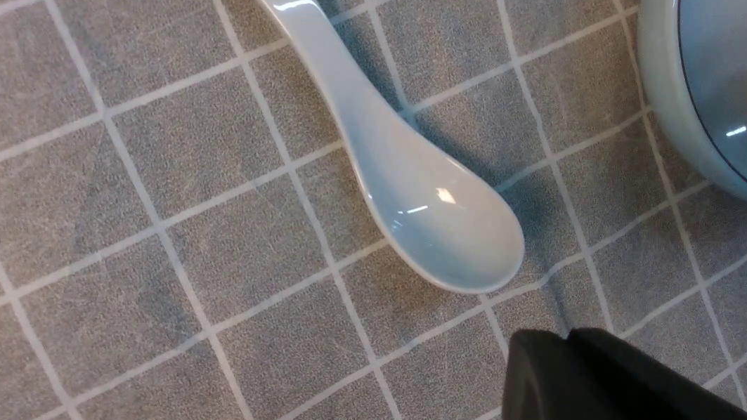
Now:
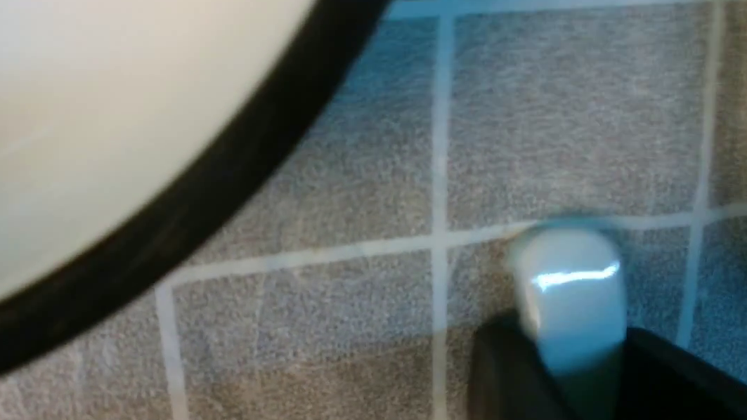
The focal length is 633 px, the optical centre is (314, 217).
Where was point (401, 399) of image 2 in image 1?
[209, 42]
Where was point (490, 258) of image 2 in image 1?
out of view
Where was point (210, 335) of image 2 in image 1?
[84, 23]
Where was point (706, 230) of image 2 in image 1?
out of view
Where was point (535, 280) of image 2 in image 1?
out of view
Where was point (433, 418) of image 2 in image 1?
[233, 51]
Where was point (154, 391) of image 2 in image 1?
[65, 62]
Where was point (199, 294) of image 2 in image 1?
[70, 0]
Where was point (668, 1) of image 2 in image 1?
out of view
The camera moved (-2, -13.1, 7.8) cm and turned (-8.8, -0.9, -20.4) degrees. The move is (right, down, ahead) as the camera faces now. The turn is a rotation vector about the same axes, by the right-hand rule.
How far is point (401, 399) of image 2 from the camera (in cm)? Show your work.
In image 1: (209, 42)
Lens distortion: small
Without the rotation = (209, 42) rotated by (8.8, 0.9, 20.4) degrees = (302, -92)
Disparity in y = -92 - 399 = -491 px
Pixels from centre = -92 - 217 = -309 px
Depth = (focal length * move down - pixels from centre * move ahead) / disparity = (633 * (-13.1) - (-309) * 7.8) / (-491) = (-8292.3 - (-2410.2)) / (-491) = -5882.1 / (-491) = 12.0 cm
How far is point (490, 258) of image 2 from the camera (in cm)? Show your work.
In image 1: out of view, so can't triangulate
Depth ~ 11.5 cm
